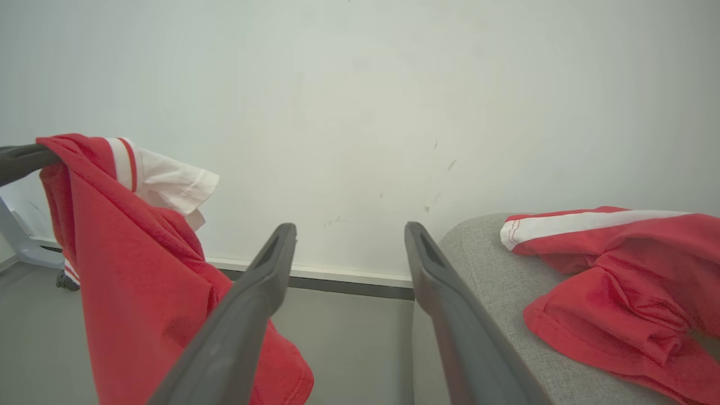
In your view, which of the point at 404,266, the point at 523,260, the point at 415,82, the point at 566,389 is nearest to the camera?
the point at 566,389

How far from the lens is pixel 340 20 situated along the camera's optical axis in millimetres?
408

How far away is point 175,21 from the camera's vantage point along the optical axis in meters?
0.448

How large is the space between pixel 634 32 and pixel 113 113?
2.994ft

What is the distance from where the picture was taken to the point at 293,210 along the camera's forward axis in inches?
23.63

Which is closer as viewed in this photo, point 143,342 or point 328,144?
point 143,342

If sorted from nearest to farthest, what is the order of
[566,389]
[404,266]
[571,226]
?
[566,389]
[571,226]
[404,266]

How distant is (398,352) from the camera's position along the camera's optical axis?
0.569 metres

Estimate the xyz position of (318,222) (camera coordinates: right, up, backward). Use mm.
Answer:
(-88, -3, -605)

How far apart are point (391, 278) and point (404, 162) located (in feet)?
0.914

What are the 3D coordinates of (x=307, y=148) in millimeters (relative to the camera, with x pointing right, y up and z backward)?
(-96, 138, -522)

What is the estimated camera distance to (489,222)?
359mm

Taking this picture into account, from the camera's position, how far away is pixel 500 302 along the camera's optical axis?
25.1 centimetres

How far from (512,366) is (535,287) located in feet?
0.772

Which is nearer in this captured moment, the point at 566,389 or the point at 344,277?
the point at 566,389

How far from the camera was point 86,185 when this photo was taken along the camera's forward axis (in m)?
0.180

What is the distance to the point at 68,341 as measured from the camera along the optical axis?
582mm

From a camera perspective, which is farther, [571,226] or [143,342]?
[571,226]

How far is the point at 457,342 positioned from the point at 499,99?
1.523 ft

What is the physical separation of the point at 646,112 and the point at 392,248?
47.6 cm

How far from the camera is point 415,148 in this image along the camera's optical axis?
48.6 cm

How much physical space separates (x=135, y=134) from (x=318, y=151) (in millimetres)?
400

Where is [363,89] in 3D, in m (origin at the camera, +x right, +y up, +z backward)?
(0.009, 0.216, -0.453)
